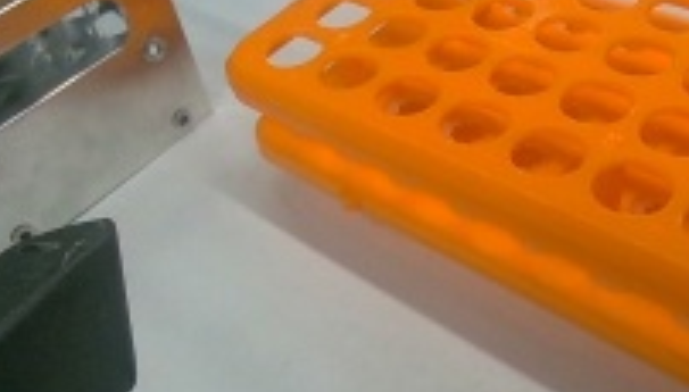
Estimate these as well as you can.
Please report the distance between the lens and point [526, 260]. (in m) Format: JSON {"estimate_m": 0.181}
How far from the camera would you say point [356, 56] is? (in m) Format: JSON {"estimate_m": 0.220}
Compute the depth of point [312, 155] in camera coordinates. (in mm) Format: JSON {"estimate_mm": 227}
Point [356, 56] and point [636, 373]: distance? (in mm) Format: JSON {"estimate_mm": 118}
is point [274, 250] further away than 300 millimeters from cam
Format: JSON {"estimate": false}
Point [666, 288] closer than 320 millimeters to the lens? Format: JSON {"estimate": true}
